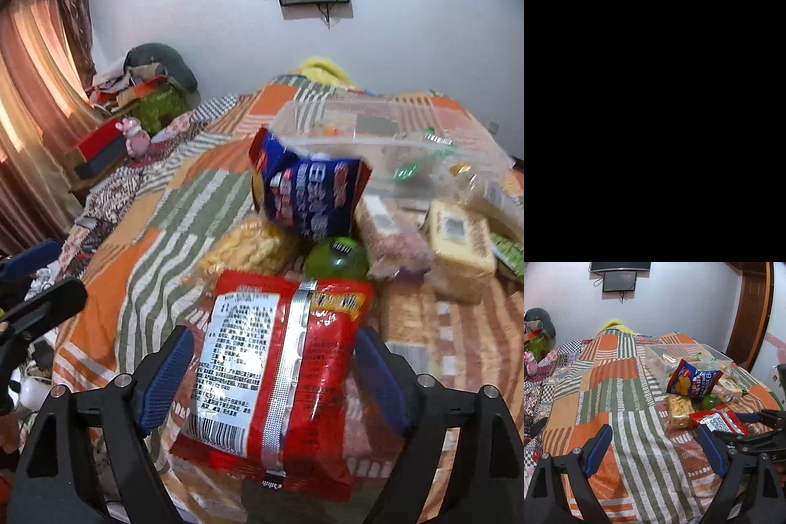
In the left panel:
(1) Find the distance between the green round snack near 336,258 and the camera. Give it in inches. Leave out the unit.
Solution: 5.1
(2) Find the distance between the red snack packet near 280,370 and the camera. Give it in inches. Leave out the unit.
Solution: 3.7
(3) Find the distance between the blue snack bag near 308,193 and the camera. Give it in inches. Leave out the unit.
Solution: 4.7
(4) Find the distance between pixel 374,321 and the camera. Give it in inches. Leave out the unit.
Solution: 4.8
